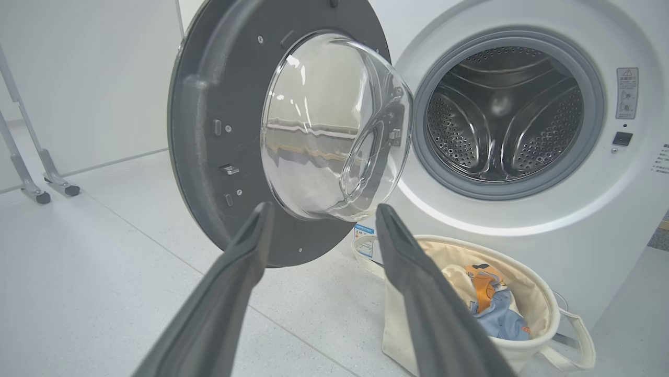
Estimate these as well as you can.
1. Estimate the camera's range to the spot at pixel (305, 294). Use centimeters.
76.0 cm.
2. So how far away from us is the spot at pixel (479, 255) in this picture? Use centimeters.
60.0 cm.
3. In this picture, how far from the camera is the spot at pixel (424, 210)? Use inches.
26.3 in.
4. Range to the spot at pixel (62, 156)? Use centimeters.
137.4 cm.
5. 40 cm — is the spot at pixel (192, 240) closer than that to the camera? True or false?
False.
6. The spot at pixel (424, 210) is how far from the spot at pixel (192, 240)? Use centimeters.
87.7 cm.
